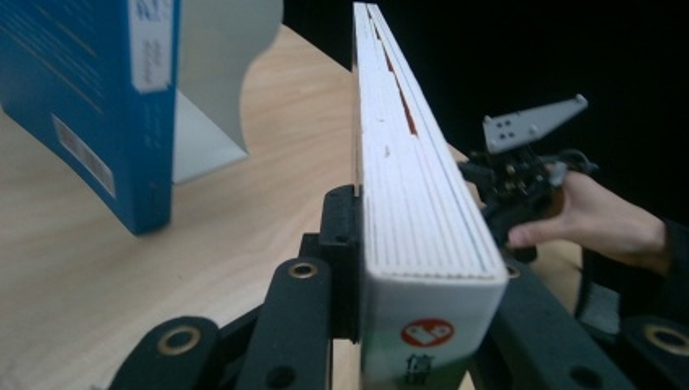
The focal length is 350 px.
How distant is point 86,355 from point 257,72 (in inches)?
14.91

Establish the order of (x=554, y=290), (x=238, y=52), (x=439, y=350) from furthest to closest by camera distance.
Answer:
(x=554, y=290) > (x=238, y=52) > (x=439, y=350)

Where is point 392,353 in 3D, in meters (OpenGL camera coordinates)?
(0.008, -0.028, -0.061)

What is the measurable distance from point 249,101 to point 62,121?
209 mm

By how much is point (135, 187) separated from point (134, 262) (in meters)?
0.056

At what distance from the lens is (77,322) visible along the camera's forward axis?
0.204 meters

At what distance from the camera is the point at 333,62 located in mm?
588

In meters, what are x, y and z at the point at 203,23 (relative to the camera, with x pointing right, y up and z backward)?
(-0.129, 0.157, -0.320)

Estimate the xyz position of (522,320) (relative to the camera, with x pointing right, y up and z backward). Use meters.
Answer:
(0.029, -0.021, -0.058)

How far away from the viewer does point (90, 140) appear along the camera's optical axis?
0.224 meters

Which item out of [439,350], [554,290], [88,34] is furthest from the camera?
[554,290]

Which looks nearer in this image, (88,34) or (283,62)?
(88,34)

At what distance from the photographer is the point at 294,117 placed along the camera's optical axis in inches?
17.03

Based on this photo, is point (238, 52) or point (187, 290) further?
point (238, 52)

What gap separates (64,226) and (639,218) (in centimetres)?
44.6

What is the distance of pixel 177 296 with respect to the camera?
236mm

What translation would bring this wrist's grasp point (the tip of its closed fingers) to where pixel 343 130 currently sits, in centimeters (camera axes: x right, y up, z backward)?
(-1.2, 9.0, -34.0)

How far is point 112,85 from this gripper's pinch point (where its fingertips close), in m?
0.155

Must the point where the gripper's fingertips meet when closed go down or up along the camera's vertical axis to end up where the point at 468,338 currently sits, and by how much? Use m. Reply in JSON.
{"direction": "down", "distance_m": 0.017}

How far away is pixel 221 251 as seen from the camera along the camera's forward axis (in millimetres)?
271

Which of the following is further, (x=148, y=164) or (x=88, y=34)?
(x=148, y=164)

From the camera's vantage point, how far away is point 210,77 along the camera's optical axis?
0.342m

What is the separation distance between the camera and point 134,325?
0.703 ft

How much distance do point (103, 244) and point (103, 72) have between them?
0.124 metres

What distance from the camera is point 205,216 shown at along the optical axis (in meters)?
0.287

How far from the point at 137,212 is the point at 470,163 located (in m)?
0.324

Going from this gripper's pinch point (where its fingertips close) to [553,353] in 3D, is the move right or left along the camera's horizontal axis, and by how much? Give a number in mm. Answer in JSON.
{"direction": "right", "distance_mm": 21}
